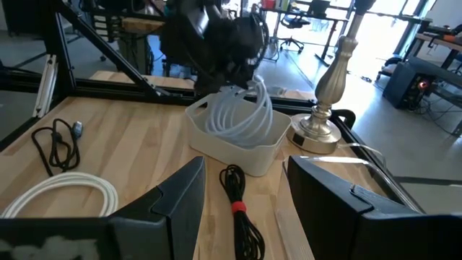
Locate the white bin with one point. (235,148)
